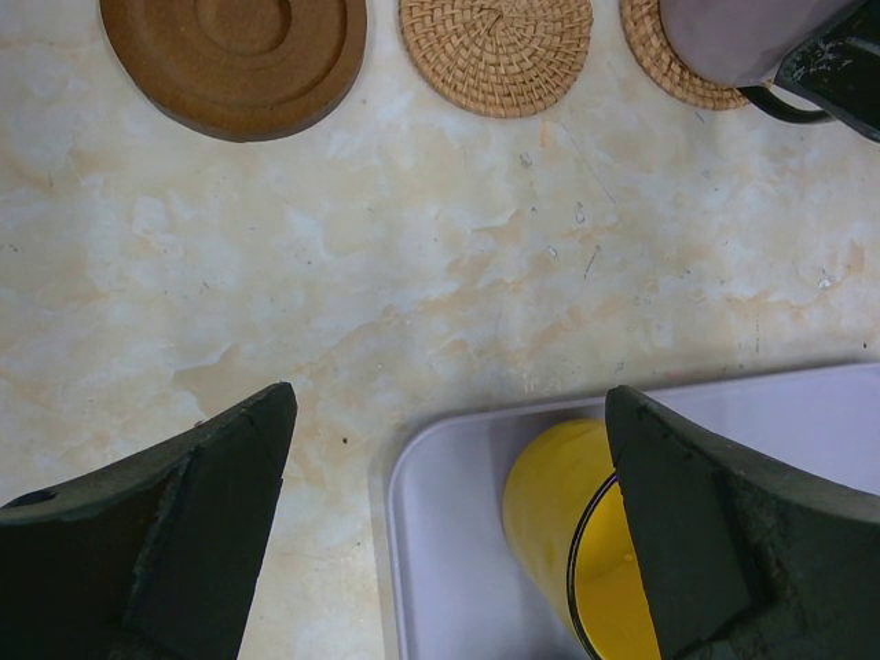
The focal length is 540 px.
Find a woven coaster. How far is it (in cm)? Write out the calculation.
Location: (502, 58)
Opposite edges: (411, 59), (585, 59)
Size in the image = 585 − 411 = 174 px
Physical size ≈ 8.8 cm
Depth = focal length × physical size ÷ size in the image = 540 × 8.8 ÷ 174 = 27.3 cm
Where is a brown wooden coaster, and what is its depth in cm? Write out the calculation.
Location: (239, 69)
Opposite edges: (128, 70), (358, 70)
Size in the image = 358 − 128 = 230 px
Physical size ≈ 9.5 cm
Depth = focal length × physical size ÷ size in the image = 540 × 9.5 ÷ 230 = 22.3 cm
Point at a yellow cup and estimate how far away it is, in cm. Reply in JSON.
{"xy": [567, 530], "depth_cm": 18.1}
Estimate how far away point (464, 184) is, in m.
0.259
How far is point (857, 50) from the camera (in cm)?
20.5
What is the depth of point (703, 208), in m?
0.287
